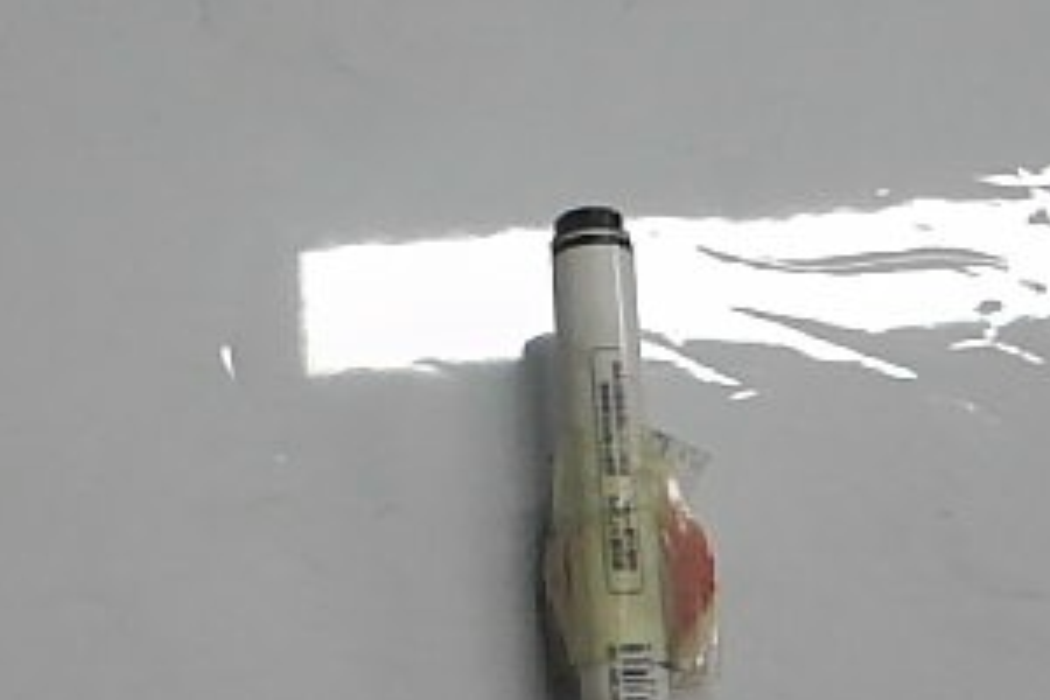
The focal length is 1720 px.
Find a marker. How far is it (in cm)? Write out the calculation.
Pixel: (610, 607)
Edges: (556, 614), (661, 608)
Apparent size = √((661 − 556)² + (614 − 608)²) = 105 px
True size ≈ 1.8 cm
Distance = focal length × true size / apparent size = 1720 × 1.8 / 105 = 29.5 cm
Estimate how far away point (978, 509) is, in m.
0.328
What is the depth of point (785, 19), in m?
0.361
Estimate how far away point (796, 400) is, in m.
0.331
